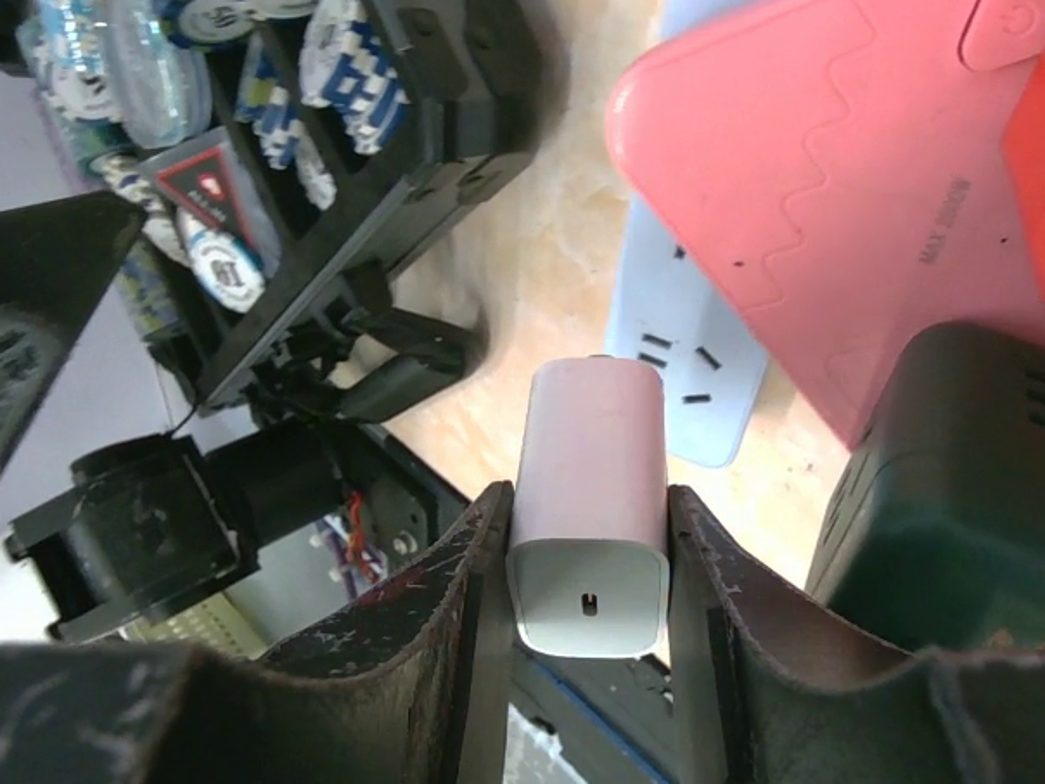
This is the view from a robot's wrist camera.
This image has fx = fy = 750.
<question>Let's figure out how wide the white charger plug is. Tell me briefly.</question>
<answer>Edge to edge, the white charger plug spans 2.5 centimetres.</answer>
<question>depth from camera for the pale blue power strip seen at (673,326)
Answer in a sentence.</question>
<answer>The photo places the pale blue power strip seen at (673,326) at a depth of 19.2 centimetres.</answer>
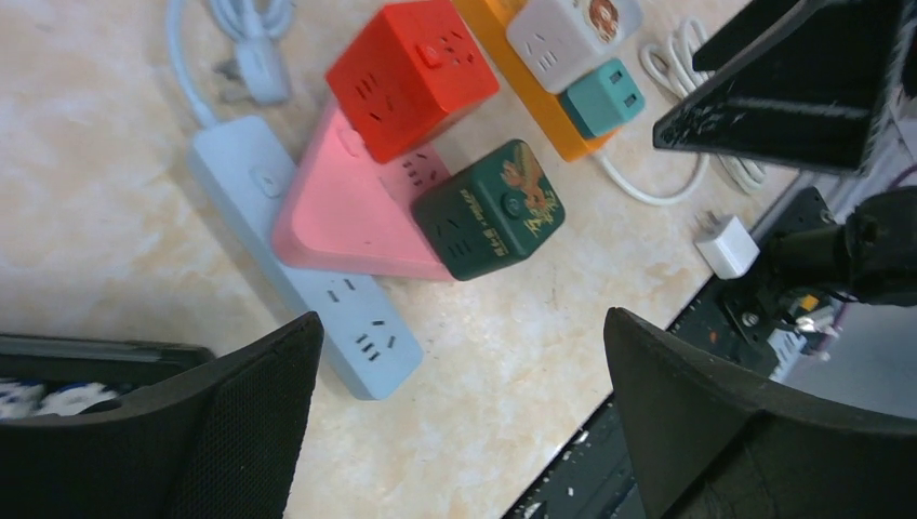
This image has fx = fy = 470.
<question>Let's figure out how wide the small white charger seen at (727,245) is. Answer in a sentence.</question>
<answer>Edge to edge, the small white charger seen at (727,245) spans 4.3 centimetres.</answer>
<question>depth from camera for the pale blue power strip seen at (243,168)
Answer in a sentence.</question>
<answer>The photo places the pale blue power strip seen at (243,168) at a depth of 24.7 centimetres.</answer>
